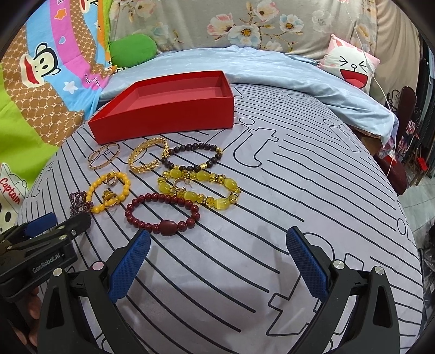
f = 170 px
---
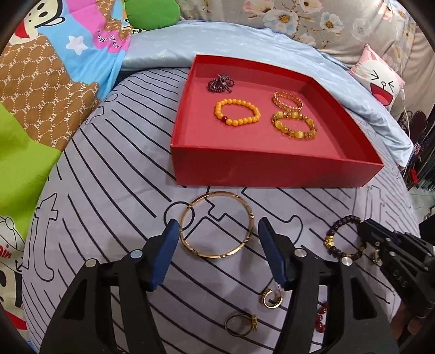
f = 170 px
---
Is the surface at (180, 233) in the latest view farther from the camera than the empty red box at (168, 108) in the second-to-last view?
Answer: no
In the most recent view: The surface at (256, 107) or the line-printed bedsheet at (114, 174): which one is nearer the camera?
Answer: the line-printed bedsheet at (114, 174)
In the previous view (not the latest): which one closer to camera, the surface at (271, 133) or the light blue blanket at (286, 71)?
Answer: the surface at (271, 133)
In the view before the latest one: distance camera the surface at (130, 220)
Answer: 144 mm
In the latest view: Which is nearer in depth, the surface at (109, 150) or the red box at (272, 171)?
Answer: the red box at (272, 171)
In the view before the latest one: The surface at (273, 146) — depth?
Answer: 218 mm
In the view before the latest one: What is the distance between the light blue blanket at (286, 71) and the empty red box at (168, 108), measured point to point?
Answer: 524 mm
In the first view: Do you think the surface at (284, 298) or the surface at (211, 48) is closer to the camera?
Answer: the surface at (284, 298)
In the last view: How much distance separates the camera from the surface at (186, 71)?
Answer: 288 mm
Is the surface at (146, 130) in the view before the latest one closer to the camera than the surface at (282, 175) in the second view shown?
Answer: no
